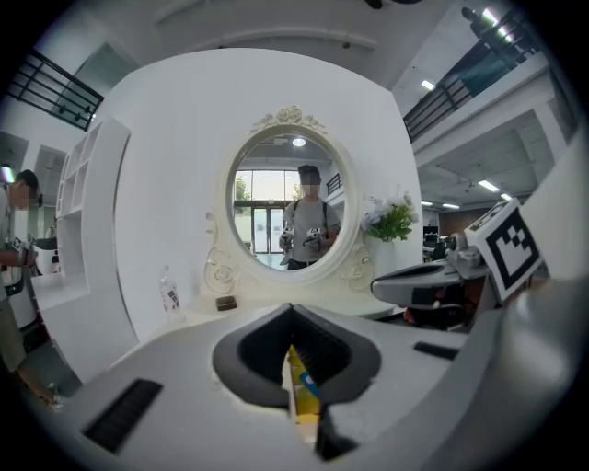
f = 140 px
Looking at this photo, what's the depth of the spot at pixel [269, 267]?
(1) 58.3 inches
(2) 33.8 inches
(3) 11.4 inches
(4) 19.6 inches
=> 4
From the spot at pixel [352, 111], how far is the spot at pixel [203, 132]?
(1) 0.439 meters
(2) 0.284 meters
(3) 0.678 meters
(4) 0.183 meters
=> 3
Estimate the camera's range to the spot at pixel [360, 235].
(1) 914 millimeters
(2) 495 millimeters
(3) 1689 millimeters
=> 2
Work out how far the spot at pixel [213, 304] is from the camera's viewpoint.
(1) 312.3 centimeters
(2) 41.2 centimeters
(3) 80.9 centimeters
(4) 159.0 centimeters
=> 2
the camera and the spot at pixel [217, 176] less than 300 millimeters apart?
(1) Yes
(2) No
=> 2
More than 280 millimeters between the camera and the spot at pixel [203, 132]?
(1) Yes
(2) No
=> 1
